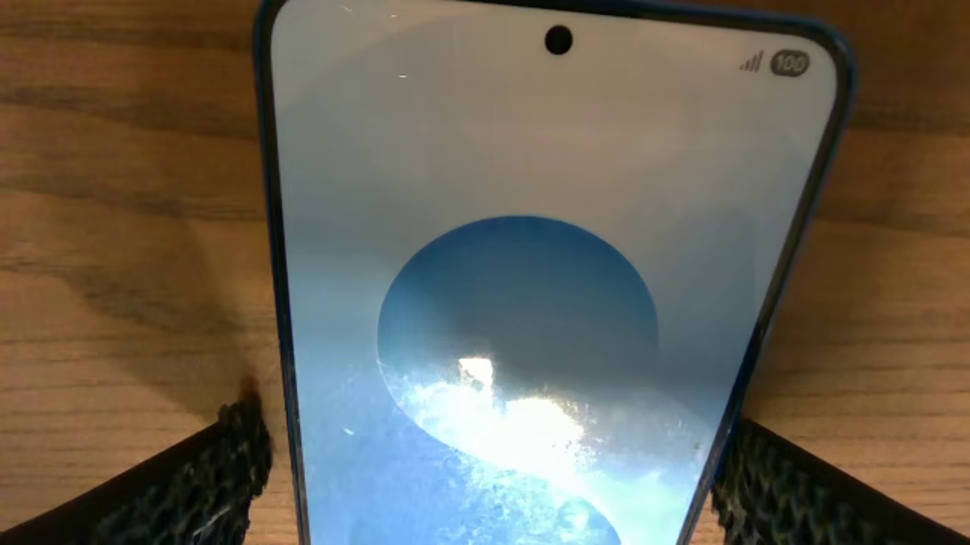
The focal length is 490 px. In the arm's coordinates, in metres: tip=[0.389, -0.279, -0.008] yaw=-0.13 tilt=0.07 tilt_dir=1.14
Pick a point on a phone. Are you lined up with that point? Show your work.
Phone: at (547, 158)
Spot straight below the gripper: (483, 447)
Gap right in the image ≈ 0.009 m
Gap up in the image ≈ 0.057 m
Image right, in the arm's axes = (cos(yaw), sin(yaw)) = (cos(-0.13), sin(-0.13)) = (0.992, -0.130)
Image up, in the arm's axes = (-sin(yaw), cos(yaw)) = (0.130, 0.992)
Move = gap right · image right + gap up · image up = 0.009 · (0.992, -0.130) + 0.057 · (0.130, 0.992) = (0.016, 0.055) m
Target = tip + move = (0.389, -0.279) + (0.016, 0.055) = (0.405, -0.224) m
Length of the move = √(0.016² + 0.055²) = 0.057 m
Lined up (within 0.02 m)? 0.057 ≥ 0.02, so no
